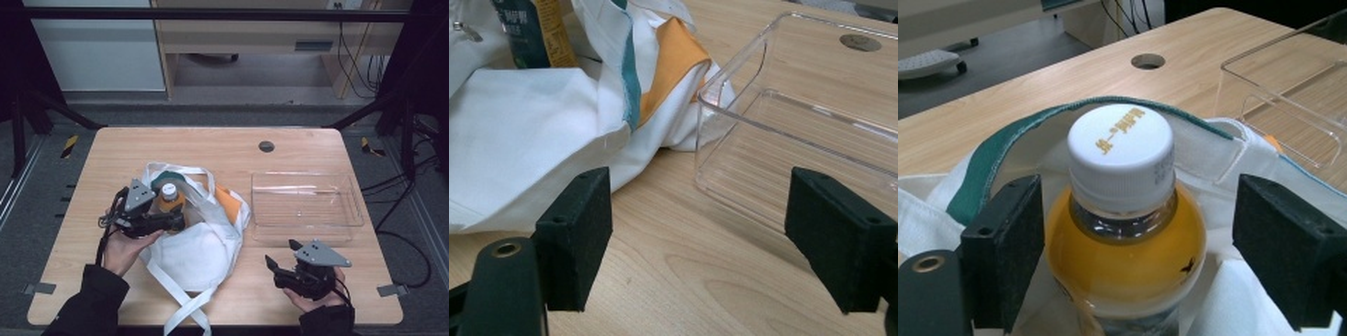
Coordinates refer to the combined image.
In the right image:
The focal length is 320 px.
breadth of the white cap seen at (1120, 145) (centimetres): 2.8
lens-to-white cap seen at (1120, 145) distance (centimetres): 8.5
